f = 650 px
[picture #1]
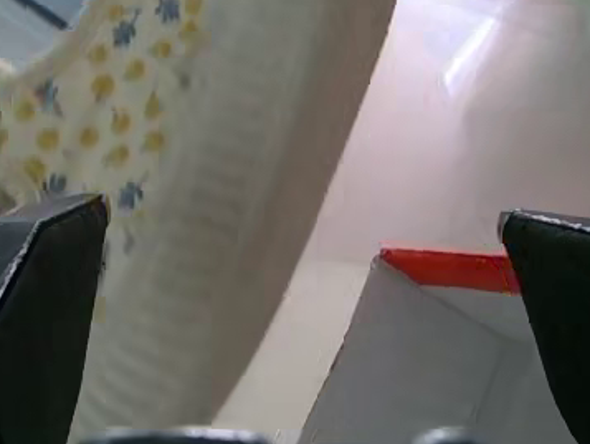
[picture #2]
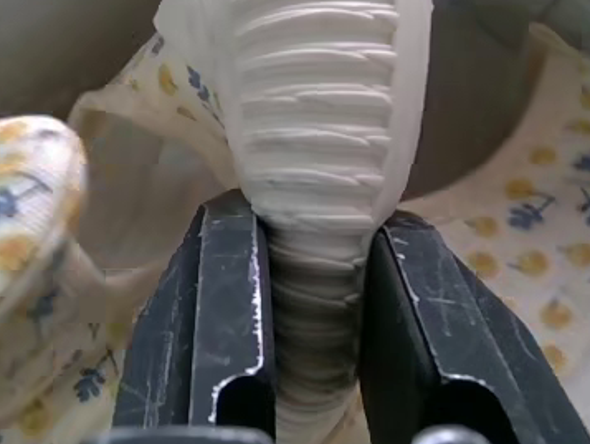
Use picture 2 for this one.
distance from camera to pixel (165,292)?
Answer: 0.071 metres.
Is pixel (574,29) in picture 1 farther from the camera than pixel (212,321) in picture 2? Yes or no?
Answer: Yes.
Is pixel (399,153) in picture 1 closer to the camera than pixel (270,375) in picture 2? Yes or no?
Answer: No.
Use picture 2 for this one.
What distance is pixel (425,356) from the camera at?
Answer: 0.065 metres.
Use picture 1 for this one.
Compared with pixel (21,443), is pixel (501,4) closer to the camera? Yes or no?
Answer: No.
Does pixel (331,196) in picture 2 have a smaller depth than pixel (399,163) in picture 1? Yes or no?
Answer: Yes.
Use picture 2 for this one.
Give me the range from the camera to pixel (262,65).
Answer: 0.076 metres.
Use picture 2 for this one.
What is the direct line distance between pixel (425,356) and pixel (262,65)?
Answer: 0.037 metres.
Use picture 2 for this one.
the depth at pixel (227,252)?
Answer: 0.074 metres.
